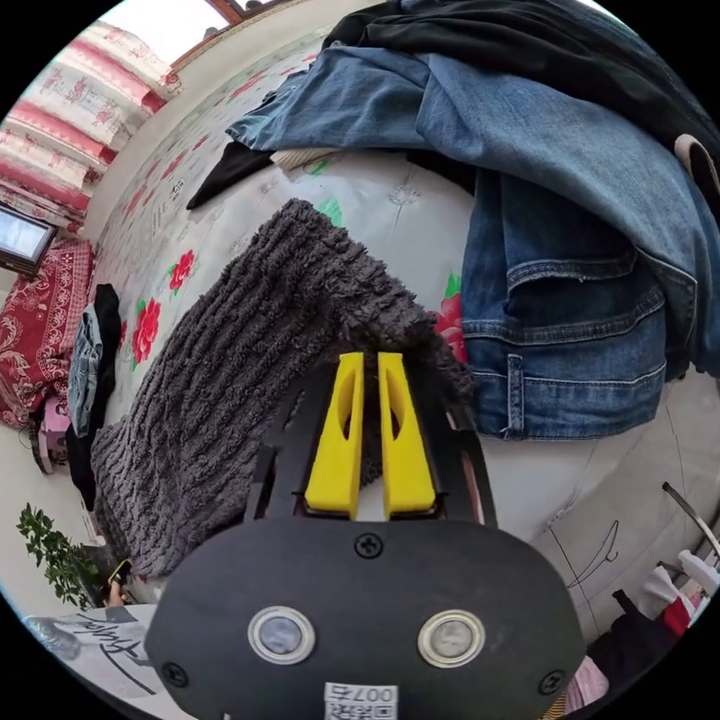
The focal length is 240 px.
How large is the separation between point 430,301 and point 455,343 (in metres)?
0.049

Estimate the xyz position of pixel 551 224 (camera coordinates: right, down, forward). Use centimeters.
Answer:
(15.9, -11.3, 14.0)

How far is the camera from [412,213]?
0.242 metres

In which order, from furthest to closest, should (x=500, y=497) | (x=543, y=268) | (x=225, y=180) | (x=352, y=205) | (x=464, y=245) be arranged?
(x=225, y=180)
(x=352, y=205)
(x=464, y=245)
(x=500, y=497)
(x=543, y=268)

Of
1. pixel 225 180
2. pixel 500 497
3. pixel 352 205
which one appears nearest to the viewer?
pixel 500 497

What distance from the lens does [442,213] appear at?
0.230m

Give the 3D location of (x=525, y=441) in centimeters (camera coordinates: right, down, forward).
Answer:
(14.8, 7.2, 17.4)

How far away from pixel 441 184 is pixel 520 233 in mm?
136

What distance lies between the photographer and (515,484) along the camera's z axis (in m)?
0.172

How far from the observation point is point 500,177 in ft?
0.540

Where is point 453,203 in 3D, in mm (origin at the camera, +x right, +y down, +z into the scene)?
(107, -180, 227)

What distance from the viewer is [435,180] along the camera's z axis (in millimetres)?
238

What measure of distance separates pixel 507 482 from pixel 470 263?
0.669ft

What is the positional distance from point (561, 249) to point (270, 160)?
0.496m

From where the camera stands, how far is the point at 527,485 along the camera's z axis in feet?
0.551

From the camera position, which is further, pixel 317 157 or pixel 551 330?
pixel 317 157

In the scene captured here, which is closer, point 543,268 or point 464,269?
point 543,268

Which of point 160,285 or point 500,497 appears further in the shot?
point 160,285

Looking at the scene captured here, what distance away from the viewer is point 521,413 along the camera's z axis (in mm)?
160

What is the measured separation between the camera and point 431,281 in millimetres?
226

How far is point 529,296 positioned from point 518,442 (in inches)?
4.98

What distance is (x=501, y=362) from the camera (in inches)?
6.78

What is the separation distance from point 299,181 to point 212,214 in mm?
227
